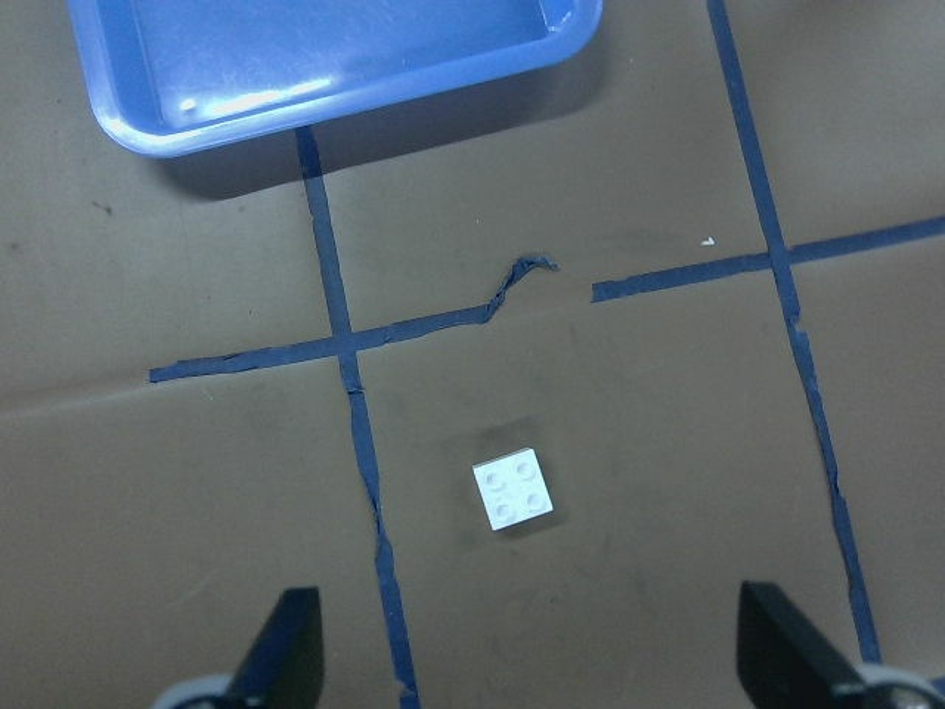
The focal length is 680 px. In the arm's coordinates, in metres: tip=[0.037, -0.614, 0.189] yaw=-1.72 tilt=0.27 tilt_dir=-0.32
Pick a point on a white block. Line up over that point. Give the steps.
White block: pixel (510, 480)
Going straight down, the gripper lands at: (484, 532)
Error right in the picture ≈ 0.012 m
Error up in the picture ≈ 0.026 m
Picture right, in the arm's axes = (cos(yaw), sin(yaw)) = (cos(-1.72), sin(-1.72)) = (-0.149, -0.989)
Picture up, in the arm's axes = (-sin(yaw), cos(yaw)) = (0.989, -0.149)
Move = error right × picture right + error up × picture up = 0.012 × (-0.149, -0.989) + 0.026 × (0.989, -0.149) = (0.024, -0.016) m
Target = tip + move = (0.037, -0.614) + (0.024, -0.016) = (0.061, -0.630) m
Length of the move = √(0.024² + (-0.016)²) = 0.029 m
Lined up before moving (within 0.02 m)? 0.029 ≥ 0.02, so no
